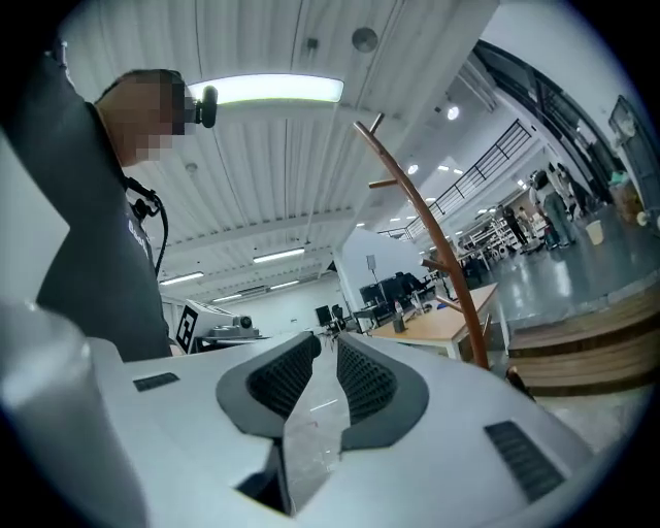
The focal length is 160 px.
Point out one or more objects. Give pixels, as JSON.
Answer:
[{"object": "coat rack", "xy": [443, 257]}]

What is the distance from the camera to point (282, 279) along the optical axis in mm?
5139

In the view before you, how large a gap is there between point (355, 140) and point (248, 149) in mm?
1280

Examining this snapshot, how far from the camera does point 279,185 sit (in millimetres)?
2031

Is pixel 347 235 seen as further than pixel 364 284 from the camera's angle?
No

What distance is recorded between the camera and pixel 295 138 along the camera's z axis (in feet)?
4.752

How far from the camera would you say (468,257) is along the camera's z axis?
3411 mm

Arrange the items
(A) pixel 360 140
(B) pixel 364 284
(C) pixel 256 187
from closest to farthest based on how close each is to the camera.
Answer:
(A) pixel 360 140 < (C) pixel 256 187 < (B) pixel 364 284

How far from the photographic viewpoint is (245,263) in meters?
4.115

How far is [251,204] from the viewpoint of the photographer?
2192 mm

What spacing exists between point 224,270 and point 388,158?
4.905 meters

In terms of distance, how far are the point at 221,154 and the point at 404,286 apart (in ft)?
18.124

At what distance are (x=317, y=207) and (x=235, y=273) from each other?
3.145m

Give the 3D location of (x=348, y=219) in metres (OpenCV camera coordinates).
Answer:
(0.460, -0.866, 3.180)

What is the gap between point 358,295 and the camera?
4375 millimetres

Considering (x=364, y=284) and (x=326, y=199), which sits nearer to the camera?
(x=326, y=199)

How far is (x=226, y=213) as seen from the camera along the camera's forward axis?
7.081 feet

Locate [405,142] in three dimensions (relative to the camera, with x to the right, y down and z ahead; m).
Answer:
(1.023, -1.511, 1.593)
